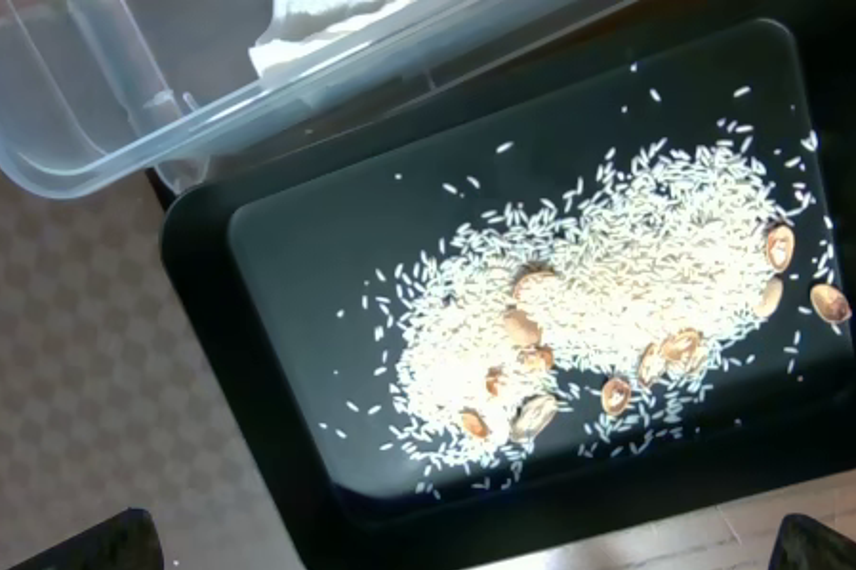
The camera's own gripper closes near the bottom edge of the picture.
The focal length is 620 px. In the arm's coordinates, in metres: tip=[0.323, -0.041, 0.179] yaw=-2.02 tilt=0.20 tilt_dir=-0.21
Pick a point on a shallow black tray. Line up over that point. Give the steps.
Shallow black tray: at (279, 235)
Where the gripper would land: (480, 320)
Offset right in the image ≈ -0.090 m
Offset up in the image ≈ 0.037 m
Image right, in the arm's axes = (cos(yaw), sin(yaw)) = (cos(-2.02), sin(-2.02)) = (-0.434, -0.901)
Image up, in the arm's axes = (-sin(yaw), cos(yaw)) = (0.901, -0.434)
Move = offset right × image right + offset up × image up = -0.090 × (-0.434, -0.901) + 0.037 × (0.901, -0.434) = (0.072, 0.065) m
New position = tip + move = (0.323, -0.041) + (0.072, 0.065) = (0.395, 0.024) m
Distance to move = √(0.072² + 0.065²) = 0.097 m
Lined up before the move (within 0.02 m)? 0.097 ≥ 0.02, so no
